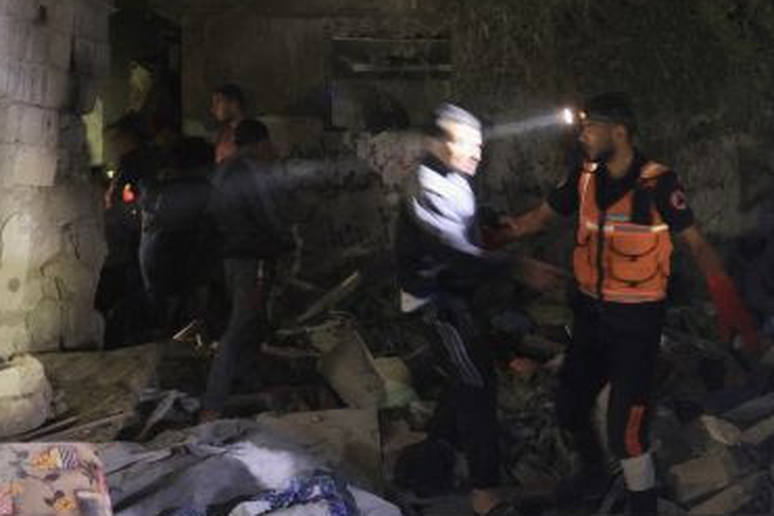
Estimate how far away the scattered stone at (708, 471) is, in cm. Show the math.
Opposite edges: (672, 492), (744, 456)
Physical span ≈ 38.4 cm
Span in the image = √((744 − 672)² + (492 − 456)²) = 80 px
Focal length ≈ 960 px
Distance from the camera = focal length × physical span / span in the image = 960 × 38.4 / 80 = 460.8 cm
